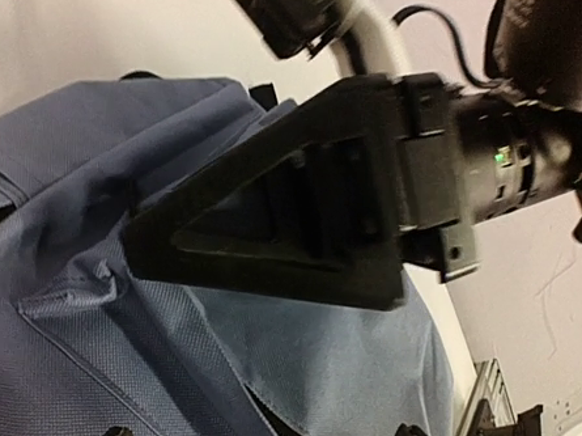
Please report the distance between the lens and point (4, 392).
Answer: 11.7 centimeters from the camera.
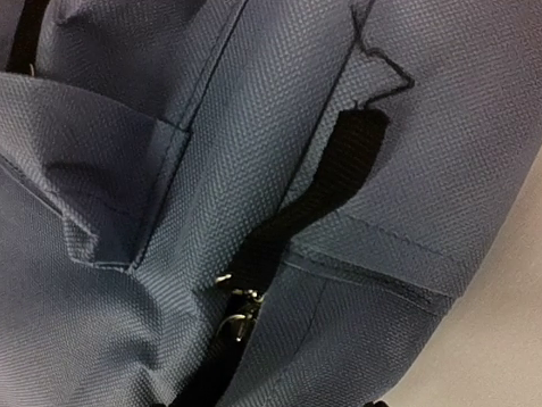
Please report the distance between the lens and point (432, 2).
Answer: 7.5 centimeters from the camera.
